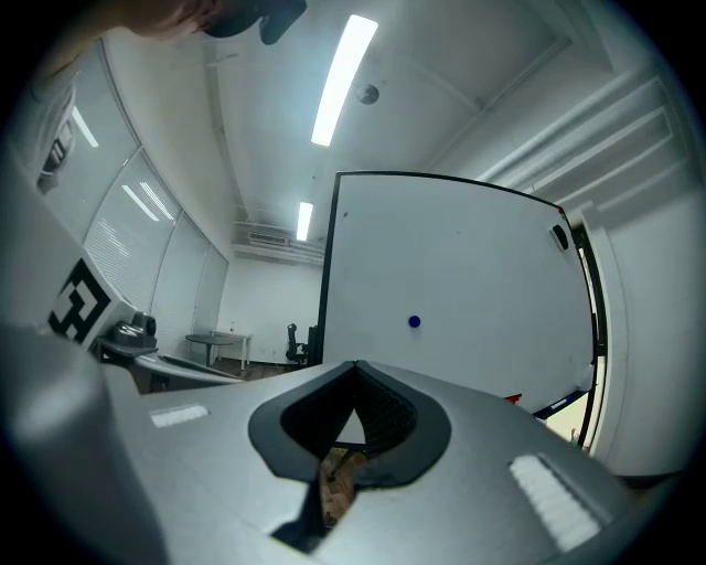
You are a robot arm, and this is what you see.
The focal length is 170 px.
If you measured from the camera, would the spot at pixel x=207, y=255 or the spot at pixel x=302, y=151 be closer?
spot at pixel x=302, y=151
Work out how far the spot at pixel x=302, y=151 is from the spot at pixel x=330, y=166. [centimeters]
47
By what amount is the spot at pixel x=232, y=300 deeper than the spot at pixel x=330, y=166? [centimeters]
117
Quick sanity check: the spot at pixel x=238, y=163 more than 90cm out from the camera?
Yes
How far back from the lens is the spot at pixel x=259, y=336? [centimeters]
349
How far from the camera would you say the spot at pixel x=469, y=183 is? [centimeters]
55
